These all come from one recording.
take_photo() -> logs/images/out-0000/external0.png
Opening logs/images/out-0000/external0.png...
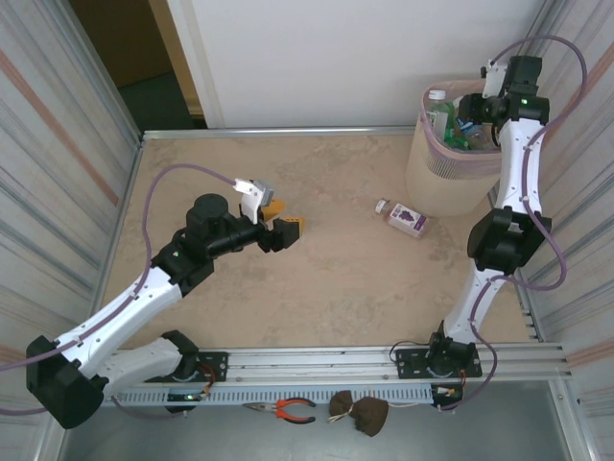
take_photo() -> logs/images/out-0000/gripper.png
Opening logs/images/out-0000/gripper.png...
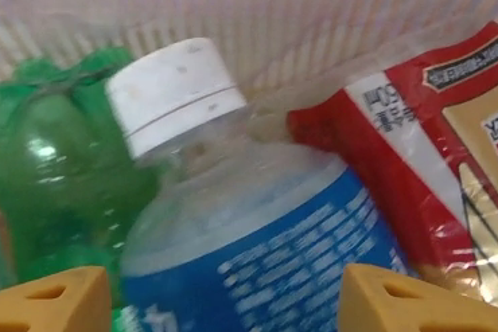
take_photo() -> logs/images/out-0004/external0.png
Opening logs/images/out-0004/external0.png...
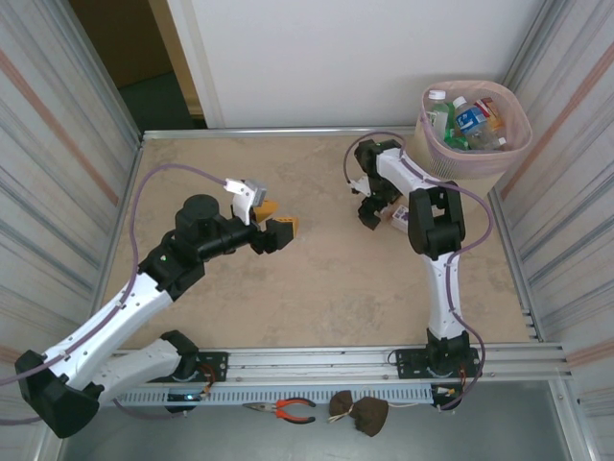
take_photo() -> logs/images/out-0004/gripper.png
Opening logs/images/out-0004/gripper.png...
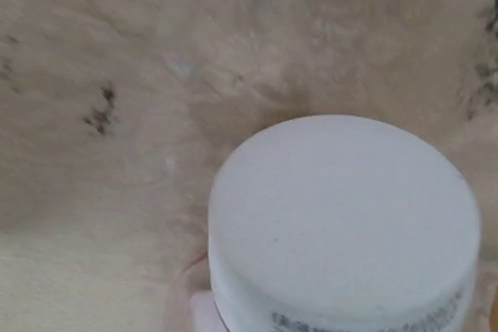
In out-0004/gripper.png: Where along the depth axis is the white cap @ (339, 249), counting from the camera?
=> 0.073 m
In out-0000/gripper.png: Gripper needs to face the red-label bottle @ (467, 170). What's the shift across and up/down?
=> right: 0.057 m and up: 0.001 m
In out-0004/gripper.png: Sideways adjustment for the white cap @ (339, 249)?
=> right: 0.016 m
